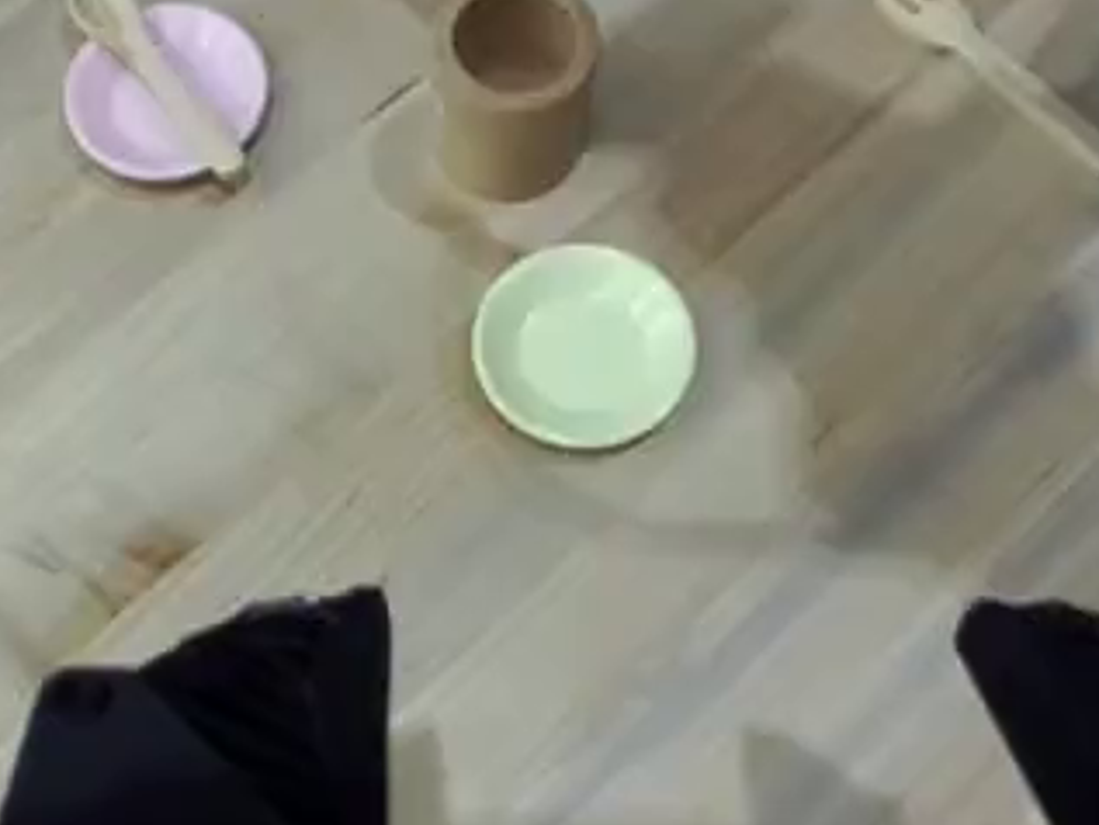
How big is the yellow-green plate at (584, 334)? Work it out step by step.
Actual span ≈ 7.9 cm
Opposite edges: (473, 348), (695, 348)
Span in the image = 695 − 473 = 222 px
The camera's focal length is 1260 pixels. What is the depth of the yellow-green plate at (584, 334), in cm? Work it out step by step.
Depth = focal length × actual span / span in the image = 1260 × 7.9 / 222 = 44.8 cm
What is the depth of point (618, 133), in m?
0.489
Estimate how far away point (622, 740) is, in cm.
42.2
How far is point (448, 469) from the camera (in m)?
0.453
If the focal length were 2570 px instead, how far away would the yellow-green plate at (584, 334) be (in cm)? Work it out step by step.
Depth = focal length × actual span / span in the image = 2570 × 7.9 / 222 = 91.5 cm
